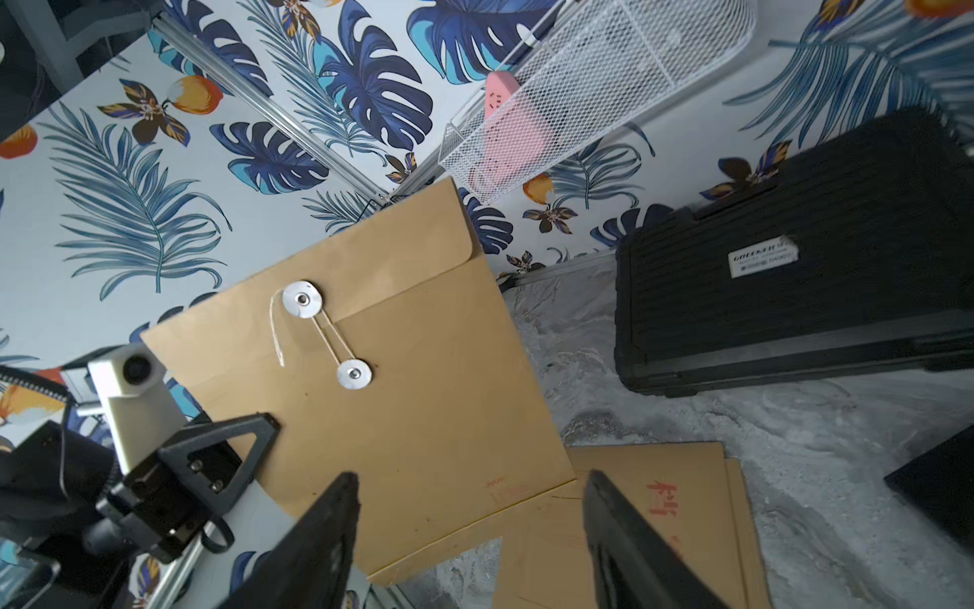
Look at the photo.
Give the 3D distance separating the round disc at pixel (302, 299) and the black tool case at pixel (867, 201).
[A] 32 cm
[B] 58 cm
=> [B] 58 cm
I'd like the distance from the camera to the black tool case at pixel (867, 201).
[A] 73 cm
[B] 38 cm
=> [B] 38 cm
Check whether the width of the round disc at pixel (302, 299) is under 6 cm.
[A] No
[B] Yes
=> [B] Yes
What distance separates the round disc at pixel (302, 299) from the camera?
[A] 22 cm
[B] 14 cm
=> [A] 22 cm
